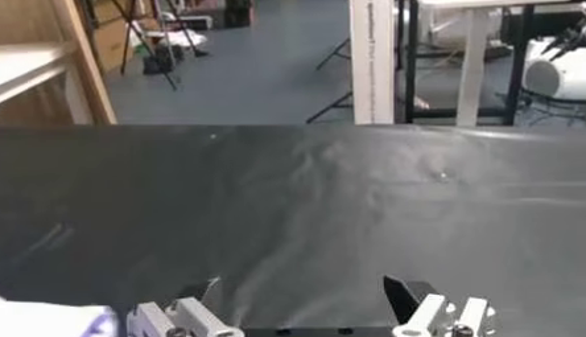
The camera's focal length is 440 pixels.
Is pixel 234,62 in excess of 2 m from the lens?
Yep
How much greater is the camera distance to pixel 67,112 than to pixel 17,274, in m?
1.02 m
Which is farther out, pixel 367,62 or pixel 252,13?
Pixel 252,13
